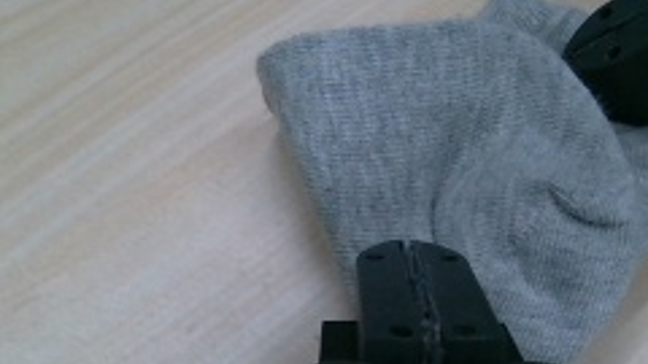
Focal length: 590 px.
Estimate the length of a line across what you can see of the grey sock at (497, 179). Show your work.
Real span ~ 6.8 cm
Endpoints: (339, 29), (623, 299)
Apparent span = sqrt((623 - 339)**2 + (299 - 29)**2) = 392 px
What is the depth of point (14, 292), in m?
0.12
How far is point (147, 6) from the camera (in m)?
0.16
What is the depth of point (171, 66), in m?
0.15
